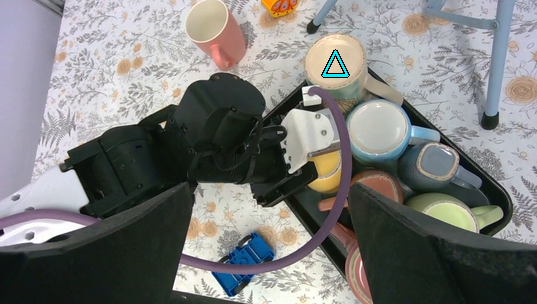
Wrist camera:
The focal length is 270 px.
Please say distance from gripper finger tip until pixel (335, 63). The distance from the fingertips to pixel (335, 63) is 237 mm.
